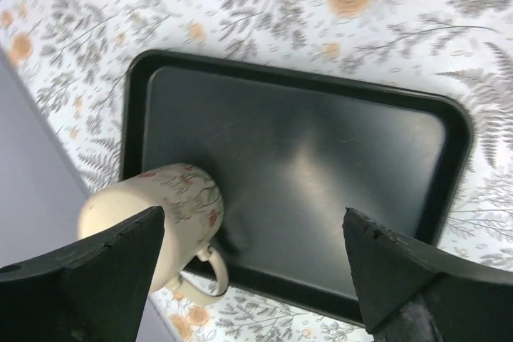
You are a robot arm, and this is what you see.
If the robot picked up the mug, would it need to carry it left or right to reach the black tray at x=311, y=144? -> Right
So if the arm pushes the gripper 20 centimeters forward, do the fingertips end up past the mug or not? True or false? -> True
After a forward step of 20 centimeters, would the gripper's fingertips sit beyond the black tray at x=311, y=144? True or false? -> True
